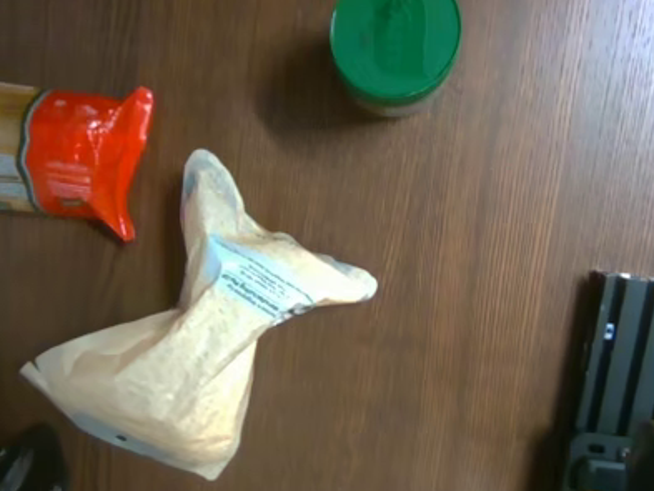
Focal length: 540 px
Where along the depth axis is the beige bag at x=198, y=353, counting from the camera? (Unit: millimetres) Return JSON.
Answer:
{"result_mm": 311}
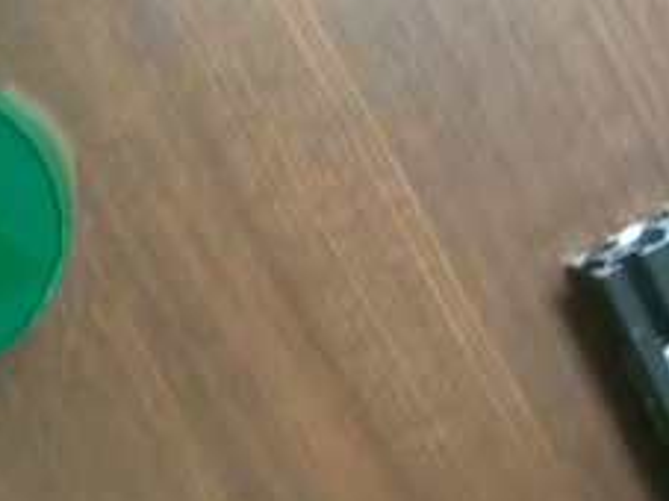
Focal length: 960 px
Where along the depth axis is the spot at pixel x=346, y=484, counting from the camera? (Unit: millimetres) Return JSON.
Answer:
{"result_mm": 323}
